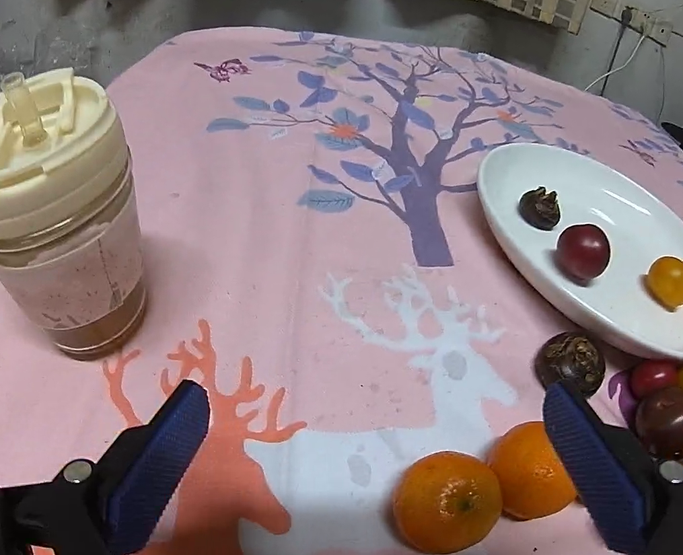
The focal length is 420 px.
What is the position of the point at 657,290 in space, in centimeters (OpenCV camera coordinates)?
(24.3, 1.2, 25.3)

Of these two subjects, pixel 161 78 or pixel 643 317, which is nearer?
pixel 643 317

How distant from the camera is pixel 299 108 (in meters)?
0.392

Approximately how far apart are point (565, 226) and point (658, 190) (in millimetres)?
258

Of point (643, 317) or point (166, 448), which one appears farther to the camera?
point (643, 317)

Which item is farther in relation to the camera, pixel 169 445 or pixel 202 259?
pixel 202 259

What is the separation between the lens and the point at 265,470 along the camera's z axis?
6.32 inches

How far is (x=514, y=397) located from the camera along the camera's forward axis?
20.0 centimetres

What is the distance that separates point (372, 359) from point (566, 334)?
0.377 feet

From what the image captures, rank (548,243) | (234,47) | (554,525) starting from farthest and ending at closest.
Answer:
(234,47), (548,243), (554,525)

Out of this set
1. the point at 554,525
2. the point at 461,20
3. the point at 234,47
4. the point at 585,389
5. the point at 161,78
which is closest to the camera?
the point at 554,525

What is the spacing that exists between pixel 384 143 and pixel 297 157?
88 millimetres

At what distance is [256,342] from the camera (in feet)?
0.673

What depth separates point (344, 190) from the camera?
30.7 cm

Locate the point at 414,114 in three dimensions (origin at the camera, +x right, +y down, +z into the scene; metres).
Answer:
(0.078, -0.178, 0.421)

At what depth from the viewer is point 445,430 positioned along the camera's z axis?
185 millimetres

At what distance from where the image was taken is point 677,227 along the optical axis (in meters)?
0.313

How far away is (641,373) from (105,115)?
1.005 ft

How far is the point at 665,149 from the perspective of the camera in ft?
1.750

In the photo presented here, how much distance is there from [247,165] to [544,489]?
0.951ft

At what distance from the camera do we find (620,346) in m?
0.203

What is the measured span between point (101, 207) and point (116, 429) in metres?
0.099

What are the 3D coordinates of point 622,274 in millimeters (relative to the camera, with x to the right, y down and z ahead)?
(224, -1, 277)
